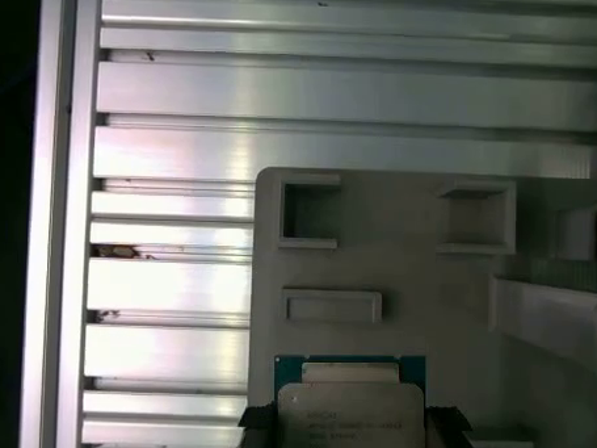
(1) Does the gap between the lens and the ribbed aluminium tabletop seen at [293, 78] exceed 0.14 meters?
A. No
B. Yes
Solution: B
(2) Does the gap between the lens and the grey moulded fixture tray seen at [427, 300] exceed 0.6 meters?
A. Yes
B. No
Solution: B
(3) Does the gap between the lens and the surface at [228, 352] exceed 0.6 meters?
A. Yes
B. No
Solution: B
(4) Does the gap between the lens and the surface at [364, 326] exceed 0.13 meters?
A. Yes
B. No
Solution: A
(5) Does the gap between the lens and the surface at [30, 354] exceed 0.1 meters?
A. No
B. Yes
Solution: B
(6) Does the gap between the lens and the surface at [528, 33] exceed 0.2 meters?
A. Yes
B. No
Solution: A
